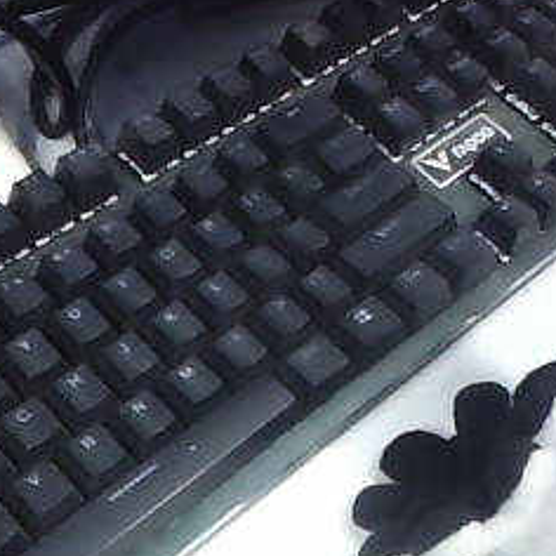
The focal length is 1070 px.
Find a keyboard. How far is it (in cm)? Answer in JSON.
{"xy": [128, 342], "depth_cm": 33.5}
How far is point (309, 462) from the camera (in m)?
0.362
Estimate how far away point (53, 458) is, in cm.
31.5
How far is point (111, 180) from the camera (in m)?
0.368
